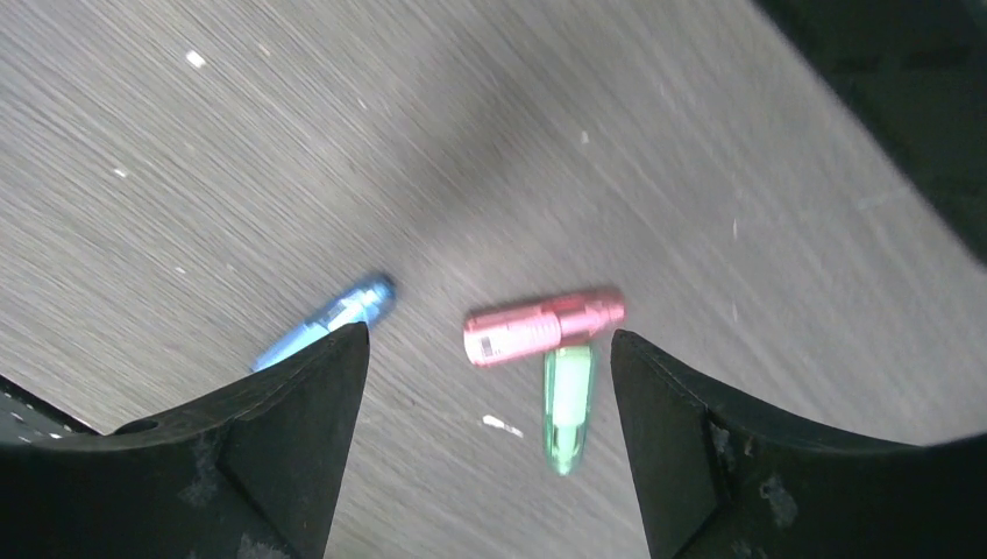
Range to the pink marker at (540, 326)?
10.1 inches

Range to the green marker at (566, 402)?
10.8 inches

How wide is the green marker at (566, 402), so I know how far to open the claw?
1.0 inches

